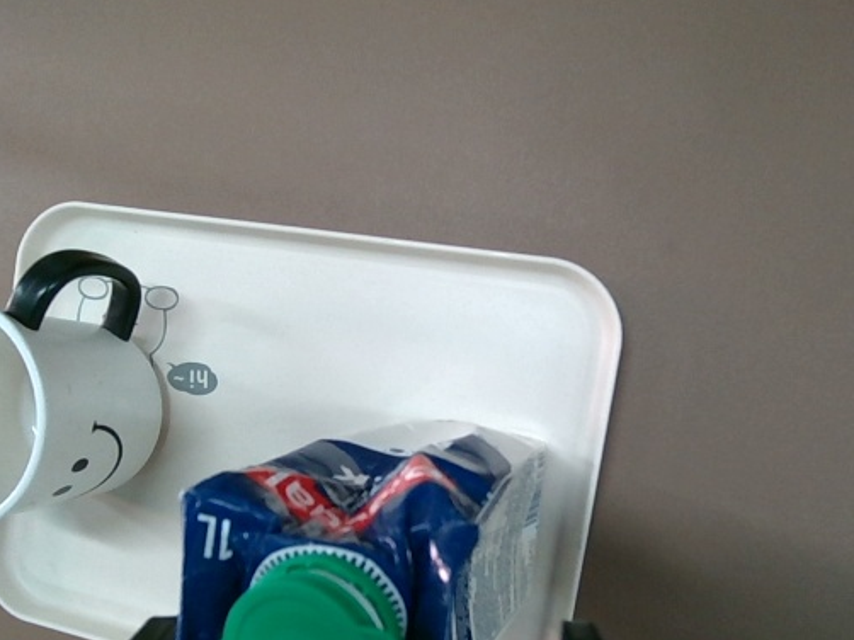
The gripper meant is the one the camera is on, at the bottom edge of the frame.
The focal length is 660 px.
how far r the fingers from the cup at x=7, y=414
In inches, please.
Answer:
10.1 inches.
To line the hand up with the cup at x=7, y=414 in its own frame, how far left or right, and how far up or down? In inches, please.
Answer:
7.6 inches left, 1.3 inches up.
